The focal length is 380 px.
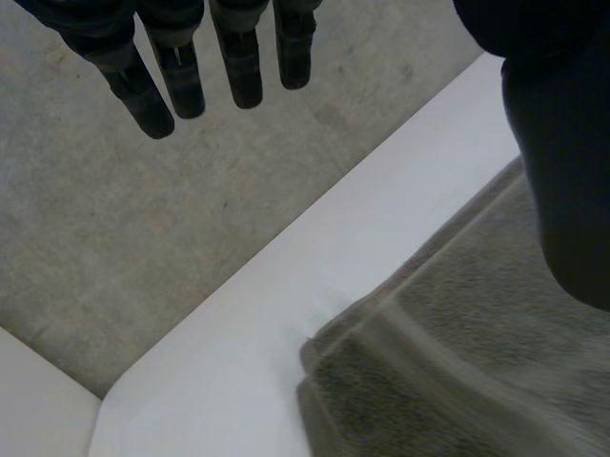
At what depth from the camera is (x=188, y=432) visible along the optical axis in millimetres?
382

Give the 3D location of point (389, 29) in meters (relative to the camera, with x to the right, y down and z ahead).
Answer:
(0.151, -0.369, 0.674)

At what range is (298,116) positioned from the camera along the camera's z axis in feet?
2.112

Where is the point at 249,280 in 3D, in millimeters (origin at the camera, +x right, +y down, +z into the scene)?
(-89, 76, 587)

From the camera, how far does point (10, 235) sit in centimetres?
52.7

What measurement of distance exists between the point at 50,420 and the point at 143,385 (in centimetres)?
11.5

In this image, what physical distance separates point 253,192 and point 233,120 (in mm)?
122

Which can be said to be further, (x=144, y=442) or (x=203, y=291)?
(x=203, y=291)

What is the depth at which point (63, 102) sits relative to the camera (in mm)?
522

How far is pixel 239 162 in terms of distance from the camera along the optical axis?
0.622 meters

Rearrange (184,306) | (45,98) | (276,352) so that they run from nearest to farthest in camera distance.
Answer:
(276,352) < (45,98) < (184,306)

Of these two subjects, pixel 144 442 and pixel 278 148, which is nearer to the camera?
pixel 144 442

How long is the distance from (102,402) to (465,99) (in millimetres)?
772

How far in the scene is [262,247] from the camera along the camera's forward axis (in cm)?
65.9

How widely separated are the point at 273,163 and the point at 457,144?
29.5cm

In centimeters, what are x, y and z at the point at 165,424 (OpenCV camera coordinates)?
(-15.9, 21.9, 42.1)

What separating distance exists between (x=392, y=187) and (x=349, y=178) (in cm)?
13.9

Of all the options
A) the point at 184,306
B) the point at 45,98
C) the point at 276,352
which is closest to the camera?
the point at 276,352

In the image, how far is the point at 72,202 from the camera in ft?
1.796

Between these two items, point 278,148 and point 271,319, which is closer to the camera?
point 271,319

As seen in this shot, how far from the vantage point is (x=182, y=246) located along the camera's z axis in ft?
2.011

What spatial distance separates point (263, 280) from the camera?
0.555m

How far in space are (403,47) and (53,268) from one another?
2.291 ft
